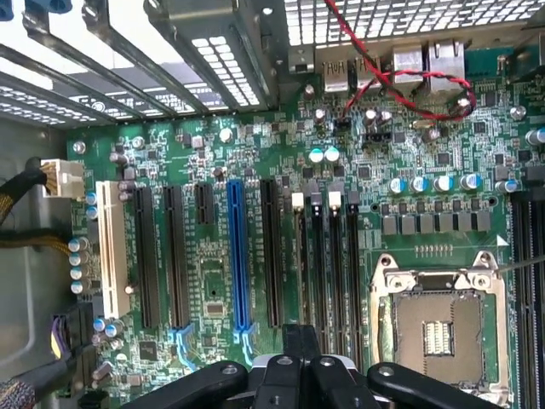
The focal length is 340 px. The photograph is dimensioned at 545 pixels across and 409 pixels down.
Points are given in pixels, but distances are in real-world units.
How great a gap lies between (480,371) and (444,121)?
0.486 feet

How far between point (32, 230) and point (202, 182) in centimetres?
10.4

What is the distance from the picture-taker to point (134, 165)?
219mm

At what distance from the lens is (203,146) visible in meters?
0.212

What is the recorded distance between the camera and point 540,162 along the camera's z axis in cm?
18.9

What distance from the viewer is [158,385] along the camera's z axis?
0.220 metres

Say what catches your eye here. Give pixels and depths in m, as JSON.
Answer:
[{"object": "green motherboard", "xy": [214, 282], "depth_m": 0.215}, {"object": "silver processor socket", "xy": [434, 327], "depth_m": 0.198}]

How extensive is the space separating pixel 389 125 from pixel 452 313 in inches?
4.60

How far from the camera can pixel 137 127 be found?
0.715 ft

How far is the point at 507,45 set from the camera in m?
0.176

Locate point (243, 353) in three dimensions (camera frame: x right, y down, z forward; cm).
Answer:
(-1.8, 9.2, 21.2)

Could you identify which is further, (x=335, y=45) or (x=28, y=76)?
(x=335, y=45)

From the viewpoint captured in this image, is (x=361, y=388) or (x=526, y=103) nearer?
(x=361, y=388)

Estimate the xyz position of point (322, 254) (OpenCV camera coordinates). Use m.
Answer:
(0.031, 0.028, 0.203)

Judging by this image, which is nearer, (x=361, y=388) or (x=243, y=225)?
(x=361, y=388)

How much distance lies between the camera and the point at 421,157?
0.648 ft

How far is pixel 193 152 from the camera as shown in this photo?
214mm

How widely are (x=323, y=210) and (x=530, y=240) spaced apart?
0.389ft
